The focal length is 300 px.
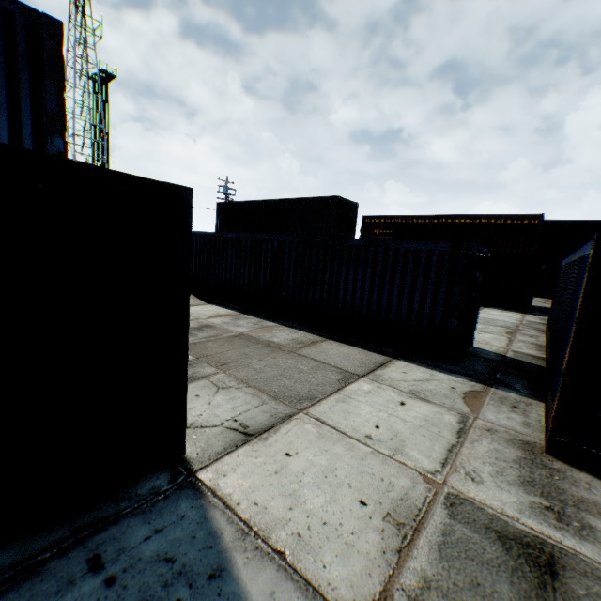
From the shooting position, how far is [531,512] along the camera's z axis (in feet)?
10.3

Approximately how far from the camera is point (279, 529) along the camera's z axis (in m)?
2.70

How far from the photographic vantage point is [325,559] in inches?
97.3

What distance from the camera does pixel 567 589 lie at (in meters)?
2.40

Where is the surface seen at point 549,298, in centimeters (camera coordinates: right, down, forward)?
(2481, -23, 2991)

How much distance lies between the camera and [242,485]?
3.15 meters

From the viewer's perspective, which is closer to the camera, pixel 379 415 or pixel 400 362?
pixel 379 415

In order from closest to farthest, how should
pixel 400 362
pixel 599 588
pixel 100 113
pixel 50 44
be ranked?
pixel 599 588 < pixel 50 44 < pixel 400 362 < pixel 100 113

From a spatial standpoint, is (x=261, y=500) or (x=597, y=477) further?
(x=597, y=477)

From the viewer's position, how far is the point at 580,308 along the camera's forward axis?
152 inches

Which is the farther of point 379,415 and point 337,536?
point 379,415

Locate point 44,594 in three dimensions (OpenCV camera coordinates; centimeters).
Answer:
(-176, 202, 206)

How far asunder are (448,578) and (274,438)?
2.24 m

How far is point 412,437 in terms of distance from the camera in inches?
169

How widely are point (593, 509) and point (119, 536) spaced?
4744 millimetres

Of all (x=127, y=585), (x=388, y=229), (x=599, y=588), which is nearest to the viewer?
(x=127, y=585)

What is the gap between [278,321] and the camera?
10.5 m

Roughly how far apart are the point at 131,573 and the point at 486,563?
9.40ft

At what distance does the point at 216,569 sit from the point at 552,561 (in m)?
2.88

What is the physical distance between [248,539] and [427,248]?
7.24 m

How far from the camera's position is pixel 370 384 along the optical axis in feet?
19.6

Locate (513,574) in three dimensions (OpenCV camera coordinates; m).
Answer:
(1.76, 2.26, 2.48)

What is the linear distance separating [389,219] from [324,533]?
24308mm
